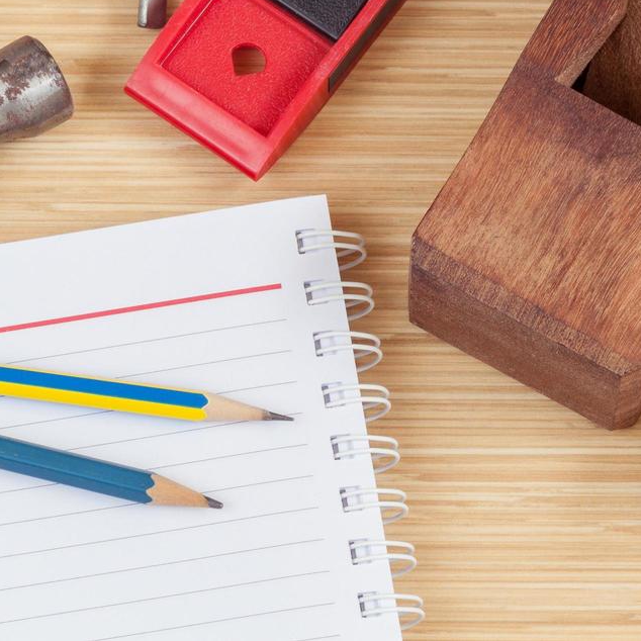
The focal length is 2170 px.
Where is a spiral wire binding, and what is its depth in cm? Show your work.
Pixel: (370, 410)
Opposite edges: (331, 233), (402, 630)
Size in pixels = √((402 − 331)² + (630 − 233)²) = 403 px
Actual size ≈ 10.0 cm
Depth = focal length × actual size ÷ size in pixels = 2170 × 10.0 ÷ 403 = 53.8 cm
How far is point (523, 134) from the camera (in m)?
0.49
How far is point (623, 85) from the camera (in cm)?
51.9
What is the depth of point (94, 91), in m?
0.56
